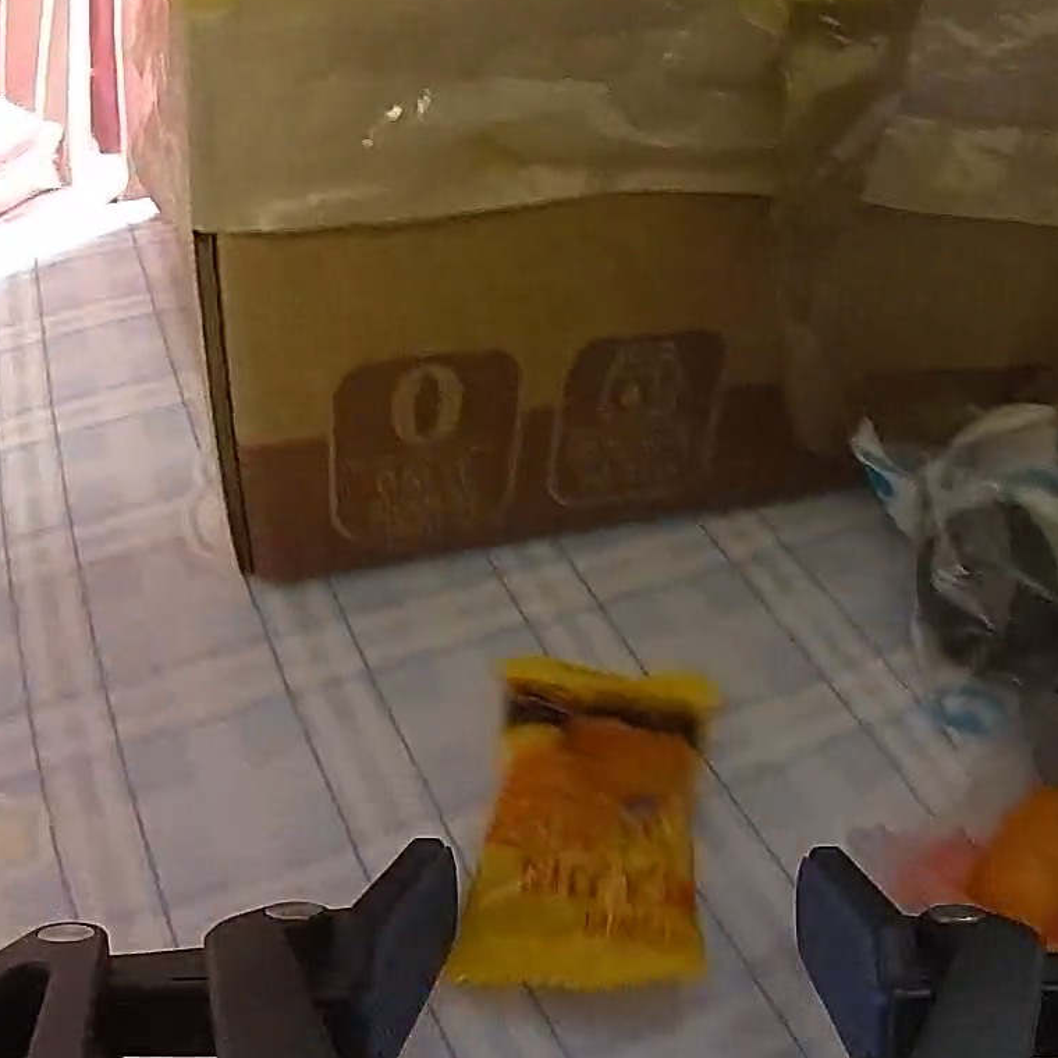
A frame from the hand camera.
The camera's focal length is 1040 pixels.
Q: With the gripper opened to 0.9 inches, will the yellow snack packet at pixel (593,835) fit between the fingers? Yes or no?
A: No
Q: How far into the scene is the yellow snack packet at pixel (593,835), counting from the camera (inches)?
A: 6.9
